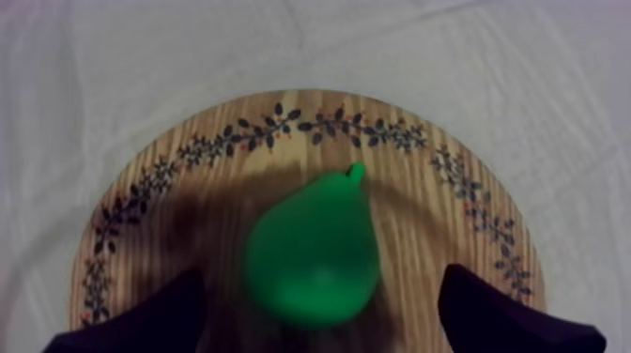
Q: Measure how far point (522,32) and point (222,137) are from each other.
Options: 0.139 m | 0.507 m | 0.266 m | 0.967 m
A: 0.266 m
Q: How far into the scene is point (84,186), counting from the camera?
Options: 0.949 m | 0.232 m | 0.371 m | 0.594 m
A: 0.232 m
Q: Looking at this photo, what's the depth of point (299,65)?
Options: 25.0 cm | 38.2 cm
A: 25.0 cm
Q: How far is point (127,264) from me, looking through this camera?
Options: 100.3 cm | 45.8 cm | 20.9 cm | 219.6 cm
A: 20.9 cm
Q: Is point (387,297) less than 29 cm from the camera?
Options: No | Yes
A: Yes
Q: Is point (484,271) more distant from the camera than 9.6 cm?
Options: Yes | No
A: Yes
